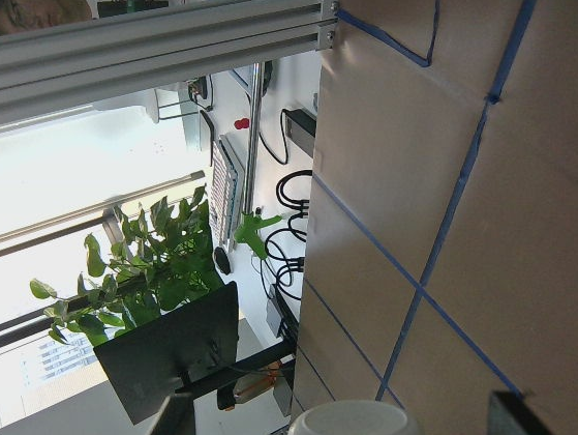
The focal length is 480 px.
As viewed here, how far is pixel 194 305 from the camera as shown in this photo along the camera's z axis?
1.03 m

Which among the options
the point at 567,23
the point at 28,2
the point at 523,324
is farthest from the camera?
the point at 28,2

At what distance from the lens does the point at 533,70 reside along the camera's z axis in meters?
0.34

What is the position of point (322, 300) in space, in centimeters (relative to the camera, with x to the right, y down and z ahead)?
(5.8, 14.6, 83.8)

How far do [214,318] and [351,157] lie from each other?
2.106 ft

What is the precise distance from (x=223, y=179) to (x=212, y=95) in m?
0.21

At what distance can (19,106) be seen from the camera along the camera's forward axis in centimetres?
40.7

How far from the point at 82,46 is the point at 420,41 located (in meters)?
0.29

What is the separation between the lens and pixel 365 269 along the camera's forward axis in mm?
661

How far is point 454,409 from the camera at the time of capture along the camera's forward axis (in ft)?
1.92

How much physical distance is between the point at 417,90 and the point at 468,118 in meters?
0.07

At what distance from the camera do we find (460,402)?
0.57 metres

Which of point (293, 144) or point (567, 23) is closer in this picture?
point (567, 23)

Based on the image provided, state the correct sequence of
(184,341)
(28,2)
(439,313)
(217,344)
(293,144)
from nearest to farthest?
(439,313)
(293,144)
(184,341)
(217,344)
(28,2)

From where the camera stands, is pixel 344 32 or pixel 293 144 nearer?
pixel 344 32

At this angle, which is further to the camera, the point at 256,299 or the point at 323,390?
the point at 256,299

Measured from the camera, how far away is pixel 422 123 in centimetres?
46.6

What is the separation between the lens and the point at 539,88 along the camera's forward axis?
34.5 cm

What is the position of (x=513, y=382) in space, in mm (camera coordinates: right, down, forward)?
(226, 166, 473)

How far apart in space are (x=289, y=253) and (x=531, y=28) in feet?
2.63

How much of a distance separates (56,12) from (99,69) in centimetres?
107.3

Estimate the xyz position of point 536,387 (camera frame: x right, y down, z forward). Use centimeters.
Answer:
(23.6, 16.2, 44.8)

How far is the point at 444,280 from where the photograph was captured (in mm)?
515
